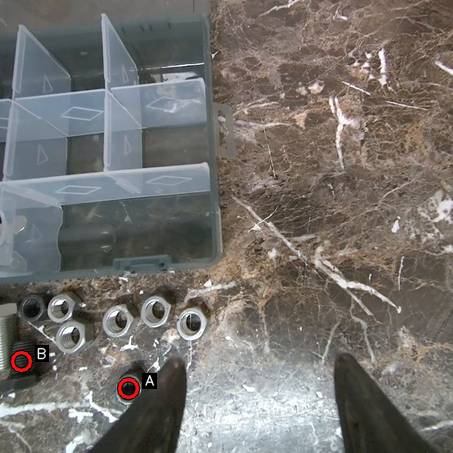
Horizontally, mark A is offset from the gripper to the left.
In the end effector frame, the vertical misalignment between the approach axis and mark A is 114 mm down.
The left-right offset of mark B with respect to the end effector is 189 mm left.
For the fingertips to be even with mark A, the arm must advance 67 mm.
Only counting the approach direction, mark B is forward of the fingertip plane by 75 mm.
